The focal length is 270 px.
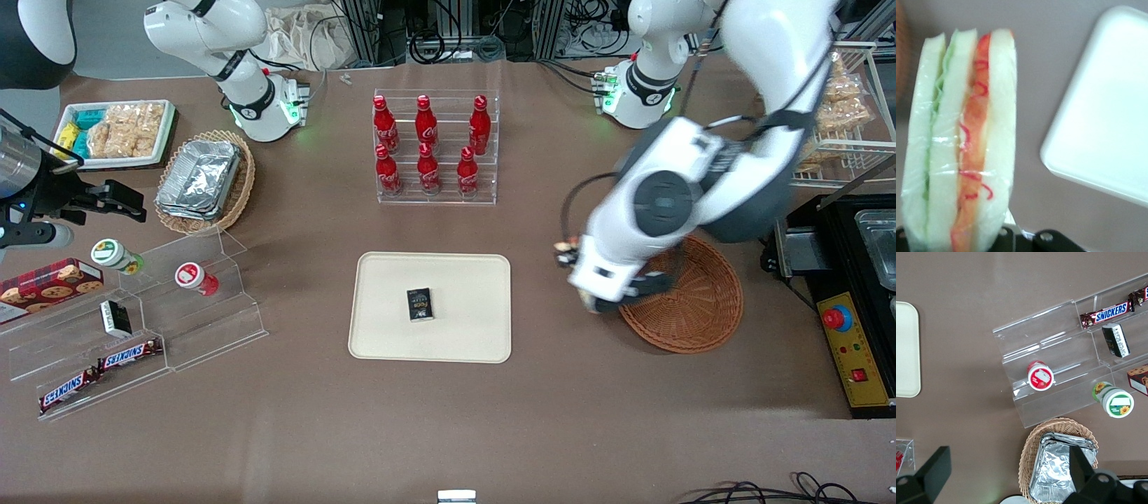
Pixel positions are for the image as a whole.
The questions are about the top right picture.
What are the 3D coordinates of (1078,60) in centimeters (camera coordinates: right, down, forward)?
(7.9, -9.4, 39.4)

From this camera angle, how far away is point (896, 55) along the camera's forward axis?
33.7 cm

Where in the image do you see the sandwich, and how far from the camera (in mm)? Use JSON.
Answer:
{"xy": [961, 154], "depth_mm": 120}

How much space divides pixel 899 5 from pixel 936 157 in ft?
1.079

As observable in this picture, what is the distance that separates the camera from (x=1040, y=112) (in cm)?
42.4

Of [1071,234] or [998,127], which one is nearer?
[998,127]

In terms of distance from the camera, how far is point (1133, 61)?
39.3cm

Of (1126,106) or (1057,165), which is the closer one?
(1126,106)

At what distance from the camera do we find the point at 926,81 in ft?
0.456

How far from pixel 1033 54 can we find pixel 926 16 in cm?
16.0

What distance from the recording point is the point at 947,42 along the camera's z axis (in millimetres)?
379

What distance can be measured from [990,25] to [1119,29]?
17.7 cm

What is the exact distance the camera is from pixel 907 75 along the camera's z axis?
15.61 inches

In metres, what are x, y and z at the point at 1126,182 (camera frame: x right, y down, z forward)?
(0.173, 0.094, 0.473)

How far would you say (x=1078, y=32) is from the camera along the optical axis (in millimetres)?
379

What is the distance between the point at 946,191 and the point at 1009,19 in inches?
12.24

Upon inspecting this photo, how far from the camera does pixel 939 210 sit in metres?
0.114

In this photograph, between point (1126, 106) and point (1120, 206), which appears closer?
point (1126, 106)
